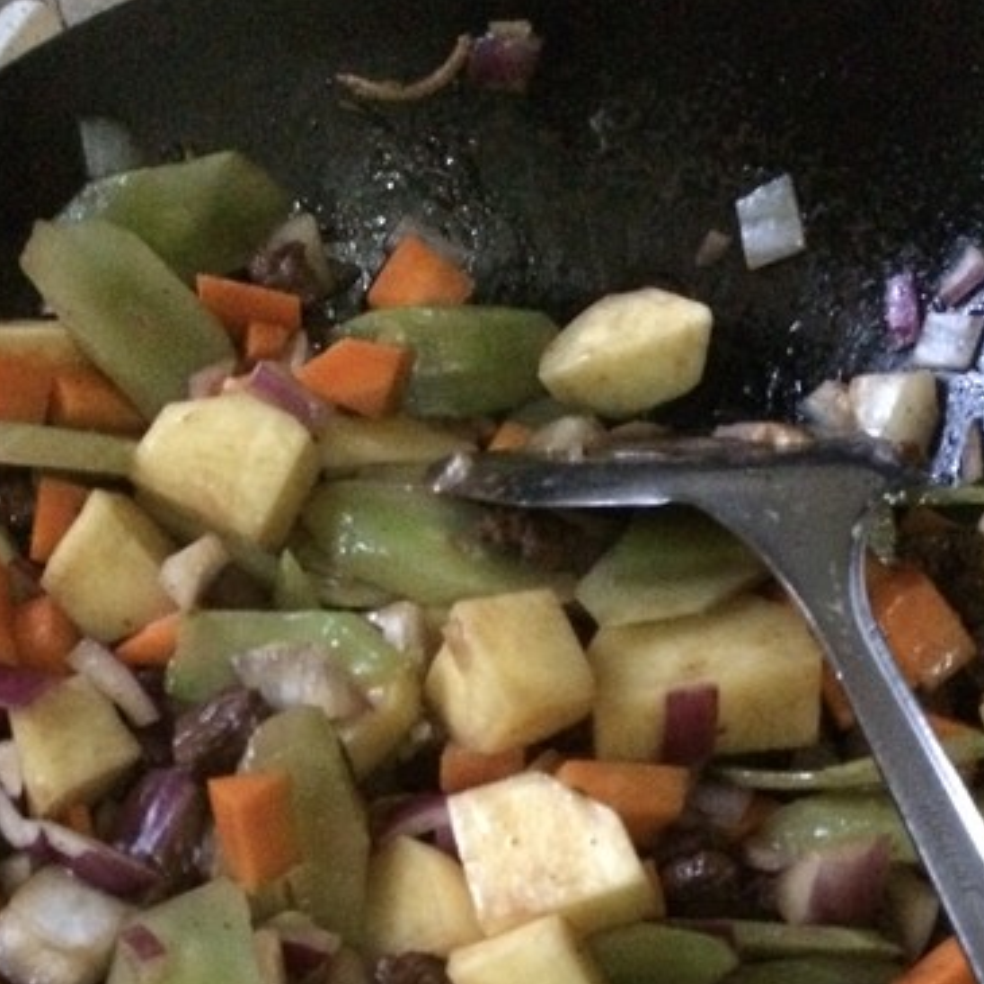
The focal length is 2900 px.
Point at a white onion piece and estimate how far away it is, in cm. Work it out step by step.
Location: (55, 936)
Edges: (9, 979), (109, 893)
Size in the image = √((109 - 9)² + (979 - 893)²) = 132 px
True size ≈ 2.2 cm
Distance = focal length · true size / size in the image = 2900 · 2.2 / 132 = 48.3 cm
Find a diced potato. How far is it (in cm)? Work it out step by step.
Location: (718, 659)
Edges: (597, 688), (820, 667)
Size in the image = √((820 - 597)² + (688 - 667)²) = 224 px
True size ≈ 4.0 cm
Distance = focal length · true size / size in the image = 2900 · 4.0 / 224 = 51.8 cm
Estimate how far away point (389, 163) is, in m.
0.579
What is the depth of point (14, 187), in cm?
55.2
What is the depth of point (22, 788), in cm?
50.8
